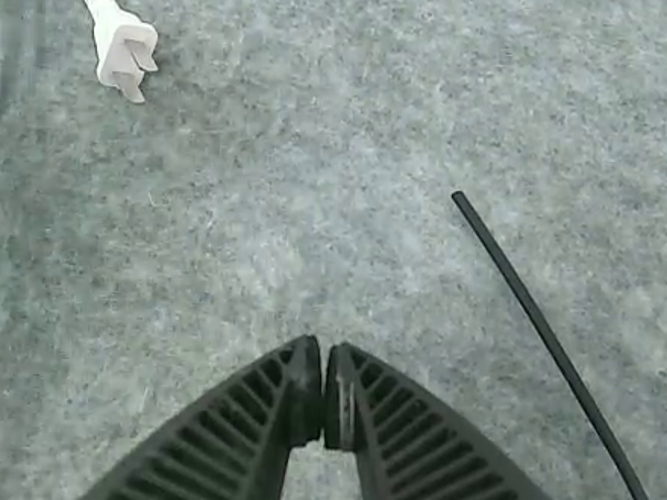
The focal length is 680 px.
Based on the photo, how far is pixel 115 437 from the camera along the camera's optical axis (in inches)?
7.79

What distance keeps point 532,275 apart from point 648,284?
0.041 metres

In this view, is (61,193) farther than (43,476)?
Yes

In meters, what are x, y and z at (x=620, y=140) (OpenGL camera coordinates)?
(0.108, 0.041, -0.252)

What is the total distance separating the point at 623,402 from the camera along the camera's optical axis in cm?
21.4

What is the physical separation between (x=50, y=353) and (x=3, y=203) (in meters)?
0.051

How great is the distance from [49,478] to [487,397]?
0.418ft

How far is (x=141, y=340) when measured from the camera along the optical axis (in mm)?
208

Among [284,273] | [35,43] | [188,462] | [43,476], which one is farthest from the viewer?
[35,43]

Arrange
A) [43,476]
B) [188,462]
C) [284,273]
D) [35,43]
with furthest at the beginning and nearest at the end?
[35,43], [284,273], [43,476], [188,462]

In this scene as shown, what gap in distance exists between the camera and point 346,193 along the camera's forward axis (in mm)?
232

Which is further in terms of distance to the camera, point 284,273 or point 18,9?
point 18,9

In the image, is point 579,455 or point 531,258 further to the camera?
point 531,258

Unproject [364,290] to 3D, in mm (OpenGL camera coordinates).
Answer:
(10, -13, -220)

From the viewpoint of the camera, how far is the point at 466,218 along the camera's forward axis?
0.233m

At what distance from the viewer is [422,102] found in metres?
0.249

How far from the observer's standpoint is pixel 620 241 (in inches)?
9.28

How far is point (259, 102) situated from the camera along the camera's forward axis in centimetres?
24.2

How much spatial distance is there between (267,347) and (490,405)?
7.1cm

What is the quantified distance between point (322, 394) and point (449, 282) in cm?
10.7

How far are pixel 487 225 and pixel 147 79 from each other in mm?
128

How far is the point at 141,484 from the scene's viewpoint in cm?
9.4

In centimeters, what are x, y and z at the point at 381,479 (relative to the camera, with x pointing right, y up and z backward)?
(0.7, -3.2, -9.5)
